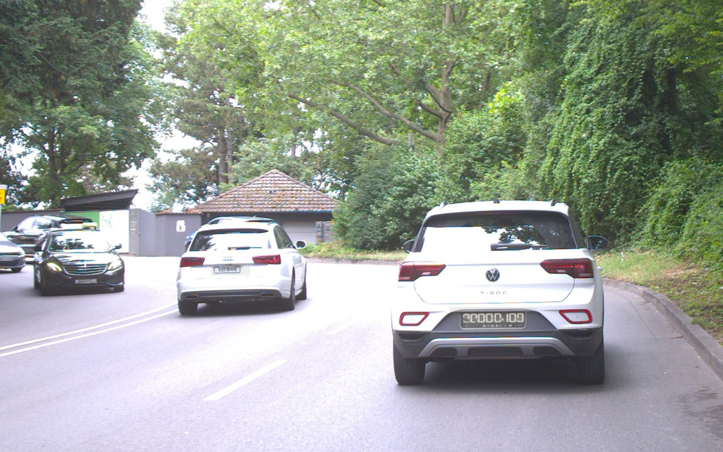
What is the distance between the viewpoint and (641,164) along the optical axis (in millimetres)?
29346

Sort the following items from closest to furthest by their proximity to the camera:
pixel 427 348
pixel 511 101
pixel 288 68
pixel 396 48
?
pixel 427 348 → pixel 511 101 → pixel 288 68 → pixel 396 48

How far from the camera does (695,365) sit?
1251cm

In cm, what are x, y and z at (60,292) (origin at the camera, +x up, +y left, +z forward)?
(-149, 684, 3045)

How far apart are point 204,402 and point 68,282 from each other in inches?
782

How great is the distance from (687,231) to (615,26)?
4.54 meters

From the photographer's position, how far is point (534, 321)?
10.00m

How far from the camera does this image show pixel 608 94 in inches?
1190

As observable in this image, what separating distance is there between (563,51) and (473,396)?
22.3m

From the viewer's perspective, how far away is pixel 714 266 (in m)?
23.5

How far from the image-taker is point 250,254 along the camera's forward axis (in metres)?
20.3

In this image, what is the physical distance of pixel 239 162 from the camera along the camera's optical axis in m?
73.4

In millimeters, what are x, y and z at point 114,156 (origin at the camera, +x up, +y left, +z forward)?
(3585, 12754, 69290)

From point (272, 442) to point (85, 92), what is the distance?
1988cm

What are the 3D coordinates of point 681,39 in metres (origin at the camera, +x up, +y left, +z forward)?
(3.90, -6.74, 28.27)

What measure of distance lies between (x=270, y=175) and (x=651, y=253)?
35007 millimetres

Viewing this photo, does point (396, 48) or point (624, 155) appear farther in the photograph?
point (396, 48)

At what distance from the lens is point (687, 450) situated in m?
8.41

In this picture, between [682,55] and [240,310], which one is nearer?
[240,310]

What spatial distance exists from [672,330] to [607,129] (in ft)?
47.1

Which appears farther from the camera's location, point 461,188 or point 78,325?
point 461,188

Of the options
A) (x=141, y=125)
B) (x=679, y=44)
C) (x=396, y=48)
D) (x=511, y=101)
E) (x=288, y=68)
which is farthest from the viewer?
(x=141, y=125)

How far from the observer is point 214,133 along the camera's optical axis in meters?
71.1
